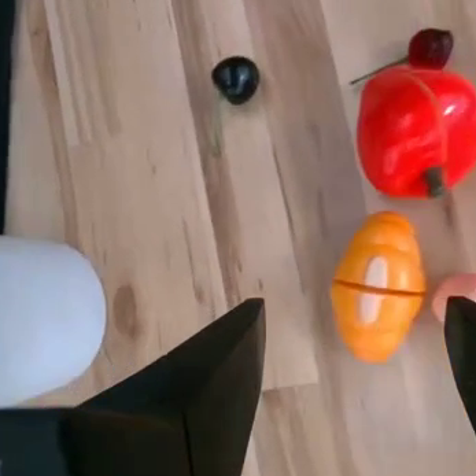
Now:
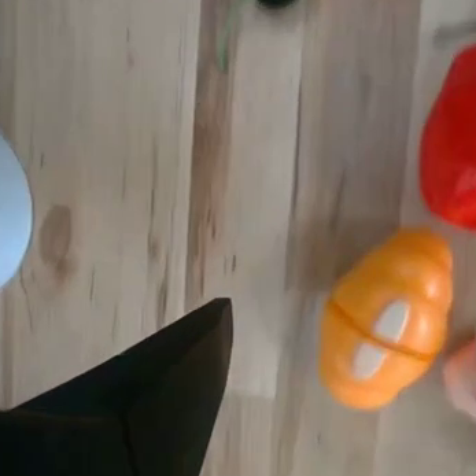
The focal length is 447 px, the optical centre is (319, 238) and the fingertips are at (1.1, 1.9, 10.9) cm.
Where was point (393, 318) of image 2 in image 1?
[376, 270]
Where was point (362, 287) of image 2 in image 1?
[350, 259]
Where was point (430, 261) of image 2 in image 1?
[393, 227]
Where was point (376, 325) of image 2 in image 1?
[366, 279]
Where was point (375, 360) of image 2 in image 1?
[374, 302]
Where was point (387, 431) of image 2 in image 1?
[411, 374]
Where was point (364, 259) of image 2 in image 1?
[349, 244]
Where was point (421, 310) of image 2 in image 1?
[396, 260]
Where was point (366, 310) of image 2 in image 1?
[357, 272]
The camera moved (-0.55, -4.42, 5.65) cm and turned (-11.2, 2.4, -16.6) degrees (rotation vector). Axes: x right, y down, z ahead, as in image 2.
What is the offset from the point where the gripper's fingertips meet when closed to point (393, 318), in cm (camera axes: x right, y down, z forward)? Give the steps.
In image 1: (376, 270)
Lens distortion: small
Corrected for the turn = (376, 270) rotated by (11.2, -2.4, 16.6) degrees = (358, 196)
Shift in y = 196 - 318 = -122 px
Pixels from centre = 196 - 238 = -42 px
Depth = (focal length · move down - pixels from centre · move ahead) / shift = (447 · (-4.42) - (-42) · 5.65) / (-122) = (-1975.74 - (-237.3)) / (-122) = -1738.44 / (-122) = 14.2 cm
Right of the camera = (x - centre x) · depth / focal length = (393 - 319) · 14.2 / 447 = 2.4 cm
Down from the camera = (y - centre y) · depth / focal length = (318 - 238) · 14.2 / 447 = 2.5 cm
Offset = (right, down, depth) - fingertips = (2.4, 2.5, 14.2) - (1.1, 1.9, 10.9) = (1.3, 0.6, 3.3) cm
Between the fingers? no
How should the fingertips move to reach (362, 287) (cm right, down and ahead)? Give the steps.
In image 1: (350, 259)
Lens distortion: small
Corrected for the turn = (350, 259) rotated by (11.2, -2.4, 16.6) degrees = (337, 178)
Shift in y = 178 - 287 = -109 px
Pixels from centre = 178 - 238 = -60 px
Depth = (focal length · move down - pixels from centre · move ahead) / shift = (447 · (-4.42) - (-60) · 5.65) / (-109) = (-1975.74 - (-339)) / (-109) = -1636.74 / (-109) = 15.0 cm
Right of the camera = (x - centre x) · depth / focal length = (362 - 319) · 15.0 / 447 = 1.4 cm
Down from the camera = (y - centre y) · depth / focal length = (287 - 238) · 15.0 / 447 = 1.6 cm
Offset = (right, down, depth) - fingertips = (1.4, 1.6, 15.0) - (1.1, 1.9, 10.9) = (0.3, -0.3, 4.1) cm
Between the fingers? no
